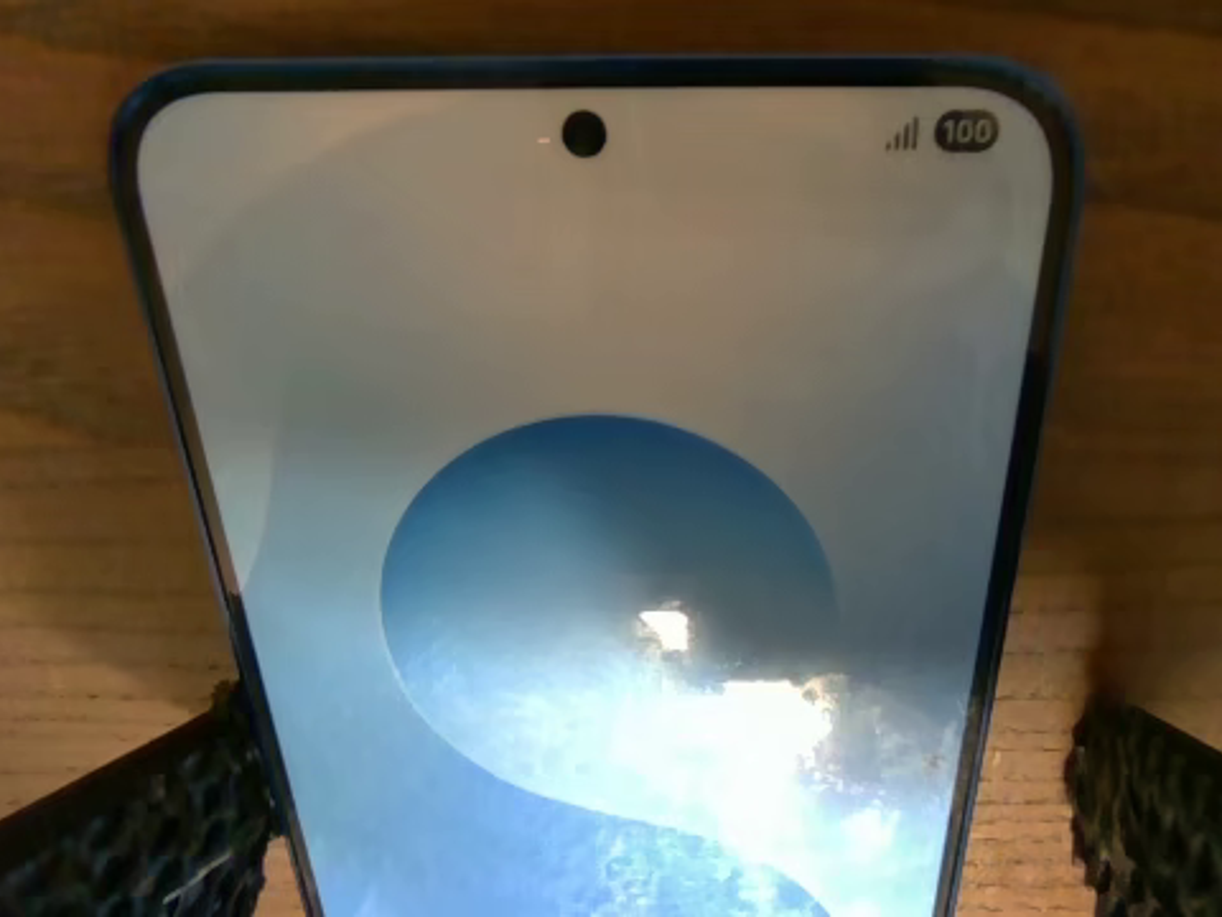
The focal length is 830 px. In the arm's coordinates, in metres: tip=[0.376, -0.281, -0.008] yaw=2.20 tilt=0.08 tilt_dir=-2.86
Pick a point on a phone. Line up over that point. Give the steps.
Phone: pixel (602, 314)
Where the gripper would land: (674, 753)
Error right in the picture ≈ -0.007 m
Error up in the picture ≈ 0.052 m
Picture right, in the arm's axes = (cos(yaw), sin(yaw)) = (cos(2.20), sin(2.20)) = (-0.589, 0.808)
Picture up, in the arm's axes = (-sin(yaw), cos(yaw)) = (-0.808, -0.589)
Move = error right × picture right + error up × picture up = -0.007 × (-0.589, 0.808) + 0.052 × (-0.808, -0.589) = (-0.038, -0.036) m
Target = tip + move = (0.376, -0.281) + (-0.038, -0.036) = (0.338, -0.317) m
Distance to move = √((-0.038)² + (-0.036)²) = 0.052 m
Lined up before moving (within 0.02 m)? 0.052 ≥ 0.02, so no
